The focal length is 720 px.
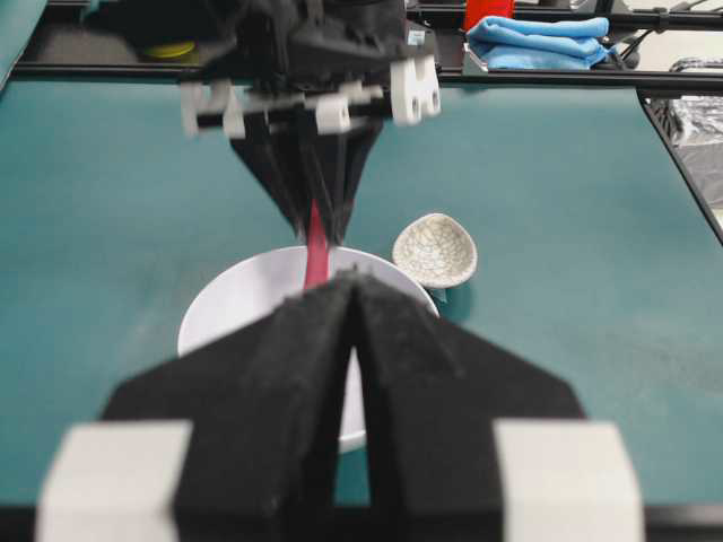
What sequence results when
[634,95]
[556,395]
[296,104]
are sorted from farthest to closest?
[634,95] > [296,104] > [556,395]

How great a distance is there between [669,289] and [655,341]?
2.38 inches

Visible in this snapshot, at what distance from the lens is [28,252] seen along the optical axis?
555 mm

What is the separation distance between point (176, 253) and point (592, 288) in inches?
12.57

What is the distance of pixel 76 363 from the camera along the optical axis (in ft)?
1.55

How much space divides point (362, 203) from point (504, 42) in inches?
12.71

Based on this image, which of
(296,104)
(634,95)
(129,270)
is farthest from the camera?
(634,95)

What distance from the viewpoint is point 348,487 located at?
16.42 inches

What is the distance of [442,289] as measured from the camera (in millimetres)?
524

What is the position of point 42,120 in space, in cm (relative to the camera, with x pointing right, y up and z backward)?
(-29.8, 14.2, -69.8)

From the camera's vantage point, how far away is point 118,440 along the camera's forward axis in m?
0.06

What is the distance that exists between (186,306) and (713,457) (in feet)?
1.18

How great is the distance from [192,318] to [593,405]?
260mm

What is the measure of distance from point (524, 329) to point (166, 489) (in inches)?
18.76

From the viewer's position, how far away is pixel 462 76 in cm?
76.4

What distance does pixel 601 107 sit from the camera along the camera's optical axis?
29.32 inches

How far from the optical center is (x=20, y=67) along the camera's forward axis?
2.464 feet

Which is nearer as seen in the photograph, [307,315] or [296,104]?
[307,315]

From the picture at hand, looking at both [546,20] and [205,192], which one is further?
[546,20]

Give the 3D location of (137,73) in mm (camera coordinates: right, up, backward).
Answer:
(-223, 203, -758)

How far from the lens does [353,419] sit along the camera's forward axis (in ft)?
1.37

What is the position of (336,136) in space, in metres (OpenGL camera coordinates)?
(-0.005, 0.056, -0.308)

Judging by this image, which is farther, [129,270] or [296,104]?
[129,270]
